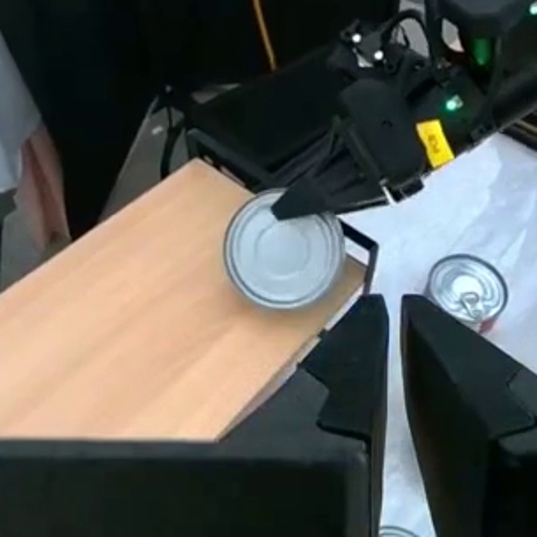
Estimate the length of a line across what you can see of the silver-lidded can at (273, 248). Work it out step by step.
True size ≈ 8.2 cm
Opposite edges: (229, 228), (335, 277)
Apparent size = √((335 − 229)² + (277 − 228)²) = 117 px
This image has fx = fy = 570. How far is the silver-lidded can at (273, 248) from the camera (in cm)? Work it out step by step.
Depth = focal length × true size ÷ apparent size = 570 × 8.2 ÷ 117 = 39.9 cm
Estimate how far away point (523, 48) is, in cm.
33.8
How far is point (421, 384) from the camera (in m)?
0.086
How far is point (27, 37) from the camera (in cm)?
117.1
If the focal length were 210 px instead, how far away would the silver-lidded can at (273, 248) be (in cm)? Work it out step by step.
Depth = focal length × true size ÷ apparent size = 210 × 8.2 ÷ 117 = 14.7 cm
